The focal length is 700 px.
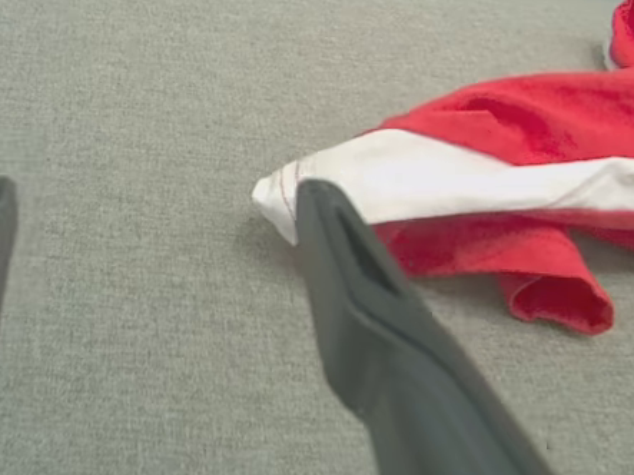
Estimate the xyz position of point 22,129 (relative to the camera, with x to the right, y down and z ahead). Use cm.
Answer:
(-11.2, -4.1, 25.1)

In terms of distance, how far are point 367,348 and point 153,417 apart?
129mm

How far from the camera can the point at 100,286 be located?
0.711ft

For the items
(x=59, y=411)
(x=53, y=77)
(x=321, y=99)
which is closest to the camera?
(x=59, y=411)

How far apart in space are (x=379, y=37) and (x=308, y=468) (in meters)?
0.243

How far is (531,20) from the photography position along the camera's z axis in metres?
0.451

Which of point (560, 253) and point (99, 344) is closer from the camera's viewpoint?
point (99, 344)

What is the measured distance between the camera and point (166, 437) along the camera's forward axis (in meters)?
0.195

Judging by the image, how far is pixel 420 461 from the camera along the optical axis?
0.248ft

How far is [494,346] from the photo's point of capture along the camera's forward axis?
25.1cm

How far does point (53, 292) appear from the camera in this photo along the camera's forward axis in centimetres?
21.0

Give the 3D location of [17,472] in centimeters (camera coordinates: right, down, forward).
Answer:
(-7.7, 6.3, 17.6)

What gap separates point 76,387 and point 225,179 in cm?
10.3

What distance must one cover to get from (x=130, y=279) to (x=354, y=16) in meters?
0.232

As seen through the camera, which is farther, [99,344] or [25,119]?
[25,119]

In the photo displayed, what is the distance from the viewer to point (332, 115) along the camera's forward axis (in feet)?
1.024

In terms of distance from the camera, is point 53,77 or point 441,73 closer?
point 53,77

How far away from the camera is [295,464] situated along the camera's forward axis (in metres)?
0.204

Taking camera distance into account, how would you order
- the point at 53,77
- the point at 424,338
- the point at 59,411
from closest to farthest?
the point at 424,338, the point at 59,411, the point at 53,77

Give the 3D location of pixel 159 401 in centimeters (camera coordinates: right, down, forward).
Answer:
(-4.5, 4.7, 20.1)

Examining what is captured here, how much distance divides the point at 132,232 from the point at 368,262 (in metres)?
0.158

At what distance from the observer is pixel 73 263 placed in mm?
219

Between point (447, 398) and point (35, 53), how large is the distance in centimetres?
26.8
